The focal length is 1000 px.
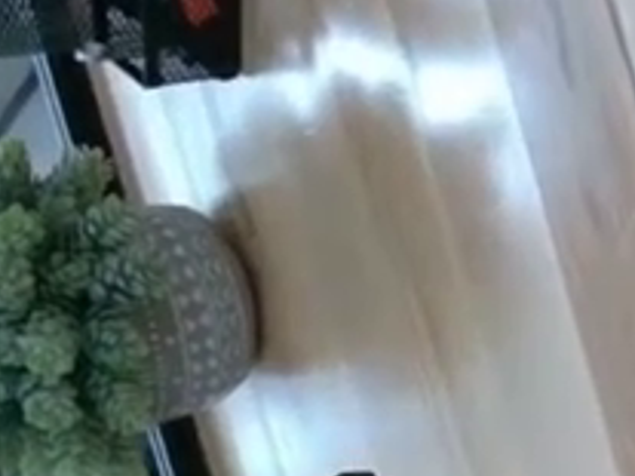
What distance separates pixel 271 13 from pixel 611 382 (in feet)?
0.631

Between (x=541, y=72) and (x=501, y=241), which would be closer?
(x=541, y=72)

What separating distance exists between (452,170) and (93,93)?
12.23 inches

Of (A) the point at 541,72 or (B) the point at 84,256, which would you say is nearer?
(A) the point at 541,72

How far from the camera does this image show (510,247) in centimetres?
28.5

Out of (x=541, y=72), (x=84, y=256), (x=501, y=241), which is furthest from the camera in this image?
(x=84, y=256)

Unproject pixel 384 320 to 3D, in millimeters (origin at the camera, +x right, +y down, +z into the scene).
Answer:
(25, 30, 353)

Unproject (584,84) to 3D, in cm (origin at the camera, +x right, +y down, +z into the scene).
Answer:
(6.7, -3.8, 24.7)

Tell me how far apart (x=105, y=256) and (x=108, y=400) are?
5.4cm

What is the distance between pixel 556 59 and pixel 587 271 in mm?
55

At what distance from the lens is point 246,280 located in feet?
1.470

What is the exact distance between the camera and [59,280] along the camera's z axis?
380 millimetres

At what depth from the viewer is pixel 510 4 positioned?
26.5 centimetres

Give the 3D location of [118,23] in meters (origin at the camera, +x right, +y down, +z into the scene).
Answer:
(-0.075, -0.082, 0.410)

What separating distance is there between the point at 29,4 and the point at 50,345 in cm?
13.7

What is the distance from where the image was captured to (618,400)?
0.844ft

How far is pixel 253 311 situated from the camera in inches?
17.57

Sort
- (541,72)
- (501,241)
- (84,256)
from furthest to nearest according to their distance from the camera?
1. (84,256)
2. (501,241)
3. (541,72)

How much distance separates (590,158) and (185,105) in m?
0.249

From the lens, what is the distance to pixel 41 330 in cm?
36.7

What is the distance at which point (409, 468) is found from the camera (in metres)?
0.360

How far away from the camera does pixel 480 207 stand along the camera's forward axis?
0.965 ft
